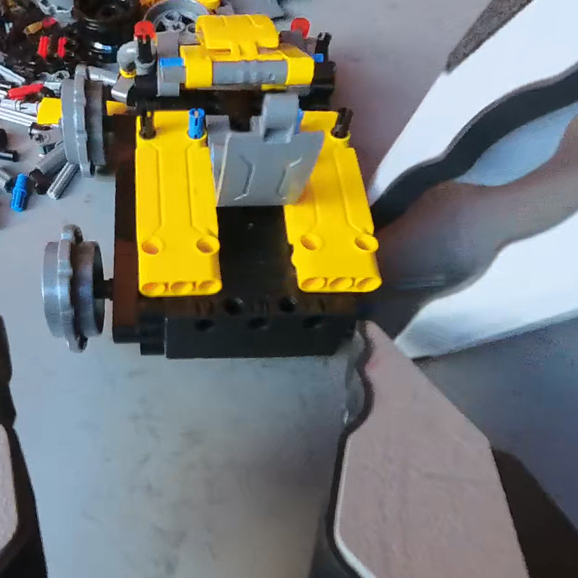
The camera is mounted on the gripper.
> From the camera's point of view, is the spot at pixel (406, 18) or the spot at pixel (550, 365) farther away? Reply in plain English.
I think the spot at pixel (406, 18).
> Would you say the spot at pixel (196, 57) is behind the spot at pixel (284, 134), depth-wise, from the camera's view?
Yep
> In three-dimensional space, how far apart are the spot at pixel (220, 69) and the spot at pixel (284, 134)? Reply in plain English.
roughly 43 millimeters
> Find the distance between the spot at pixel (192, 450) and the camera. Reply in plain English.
163 millimeters, roughly.
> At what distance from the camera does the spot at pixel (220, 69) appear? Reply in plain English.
It's about 170 millimeters away.
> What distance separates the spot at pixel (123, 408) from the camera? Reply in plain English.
It's about 166 millimeters away.
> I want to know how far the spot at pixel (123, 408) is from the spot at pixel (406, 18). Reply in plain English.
They're about 229 millimeters apart.
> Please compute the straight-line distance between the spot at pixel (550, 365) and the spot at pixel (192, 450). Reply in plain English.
Somewhere around 125 millimeters.
